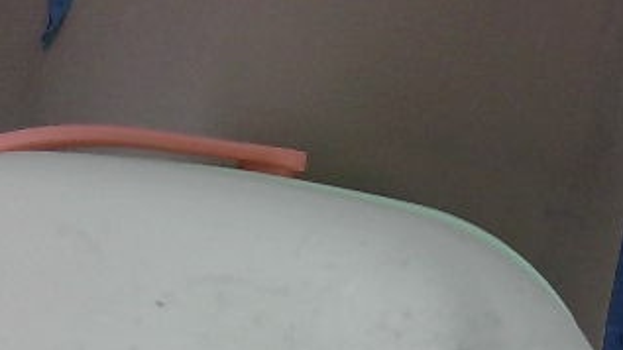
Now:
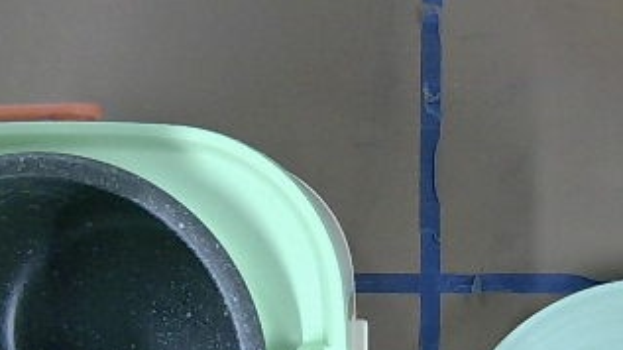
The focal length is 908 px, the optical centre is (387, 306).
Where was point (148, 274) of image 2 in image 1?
hidden
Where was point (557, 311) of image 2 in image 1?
out of view
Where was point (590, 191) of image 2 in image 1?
out of view
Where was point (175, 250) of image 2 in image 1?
hidden
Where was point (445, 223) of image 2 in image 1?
out of view
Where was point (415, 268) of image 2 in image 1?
out of view
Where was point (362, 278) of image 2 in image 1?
out of view
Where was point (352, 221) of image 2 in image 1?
hidden
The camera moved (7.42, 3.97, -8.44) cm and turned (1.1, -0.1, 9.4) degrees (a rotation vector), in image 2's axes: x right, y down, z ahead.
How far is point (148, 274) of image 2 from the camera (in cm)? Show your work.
Same point in image 1: hidden, so can't triangulate
Estimated depth ≈ 39.2 cm
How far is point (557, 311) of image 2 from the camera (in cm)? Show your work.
Same point in image 1: out of view, so can't triangulate
Estimated depth ≈ 43.8 cm
